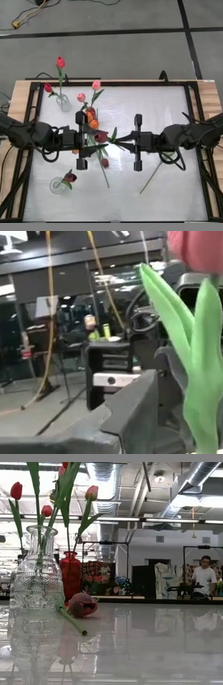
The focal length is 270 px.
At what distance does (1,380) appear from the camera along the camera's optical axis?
5.492m

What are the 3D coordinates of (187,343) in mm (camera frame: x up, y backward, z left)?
(-1, -114, -33)

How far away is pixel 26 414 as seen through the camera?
4010mm

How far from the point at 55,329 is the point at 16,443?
453.8 cm

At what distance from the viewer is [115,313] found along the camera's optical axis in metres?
4.896

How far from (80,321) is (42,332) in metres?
0.696

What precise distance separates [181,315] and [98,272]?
16.154 feet

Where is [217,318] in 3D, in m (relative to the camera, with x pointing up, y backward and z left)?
(0.010, -0.105, -0.044)

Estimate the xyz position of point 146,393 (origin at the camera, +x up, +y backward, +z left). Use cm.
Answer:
(-1.6, -8.3, -1.1)

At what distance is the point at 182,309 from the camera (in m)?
0.119

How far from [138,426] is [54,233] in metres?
5.300

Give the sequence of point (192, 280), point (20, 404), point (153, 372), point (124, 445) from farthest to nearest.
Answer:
point (20, 404)
point (192, 280)
point (153, 372)
point (124, 445)

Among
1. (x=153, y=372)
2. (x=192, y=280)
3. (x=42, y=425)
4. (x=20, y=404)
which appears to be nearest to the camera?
(x=153, y=372)

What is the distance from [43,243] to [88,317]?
1.530m

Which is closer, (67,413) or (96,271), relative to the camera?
(67,413)

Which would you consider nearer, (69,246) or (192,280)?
(192,280)

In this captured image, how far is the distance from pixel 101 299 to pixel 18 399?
2121 mm

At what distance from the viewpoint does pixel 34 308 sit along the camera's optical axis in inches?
202.69

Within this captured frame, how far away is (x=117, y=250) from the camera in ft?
15.633

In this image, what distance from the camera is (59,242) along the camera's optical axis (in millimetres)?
4920

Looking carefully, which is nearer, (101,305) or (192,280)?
(192,280)

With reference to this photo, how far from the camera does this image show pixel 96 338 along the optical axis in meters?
4.559

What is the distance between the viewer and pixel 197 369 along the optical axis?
4.38 inches
